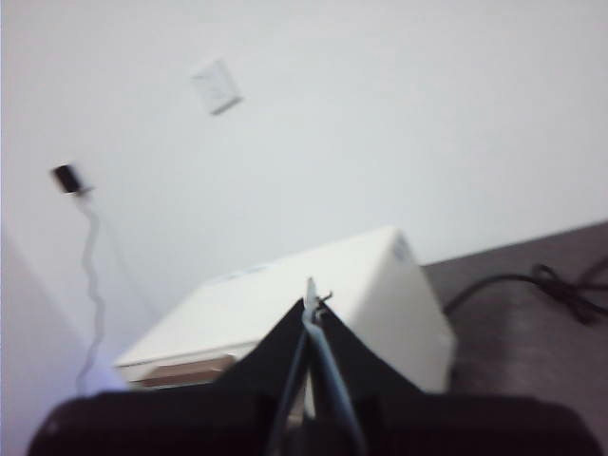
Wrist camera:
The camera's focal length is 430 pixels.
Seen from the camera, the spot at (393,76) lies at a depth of 74.8 cm.
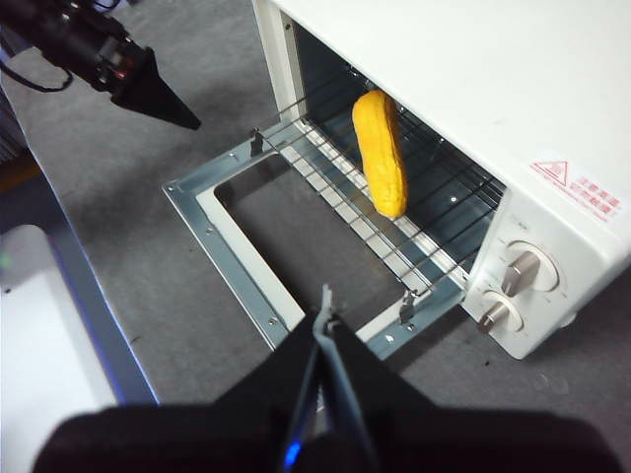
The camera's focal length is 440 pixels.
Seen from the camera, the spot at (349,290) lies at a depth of 45.0 cm.
